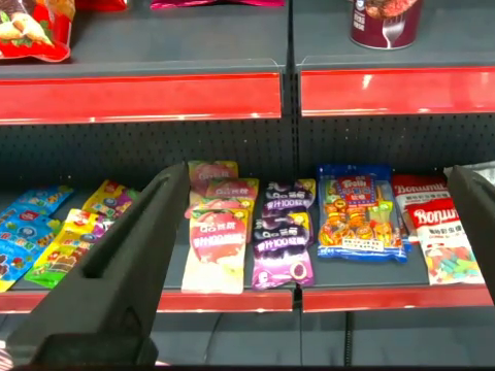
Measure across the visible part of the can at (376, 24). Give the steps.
Real span ≈ 6.2 cm
Opposite edges: (351, 24), (417, 24)
Span in pixels = 417 - 351 = 66 px
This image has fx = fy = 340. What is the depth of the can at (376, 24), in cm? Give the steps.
Depth = focal length · real span / span in pixels = 340 · 6.2 / 66 = 31.9 cm
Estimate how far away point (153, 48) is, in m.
0.334
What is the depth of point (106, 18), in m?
0.417
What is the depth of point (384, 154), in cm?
75.9
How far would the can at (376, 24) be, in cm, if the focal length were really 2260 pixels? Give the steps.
Depth = focal length · real span / span in pixels = 2260 · 6.2 / 66 = 212.3 cm
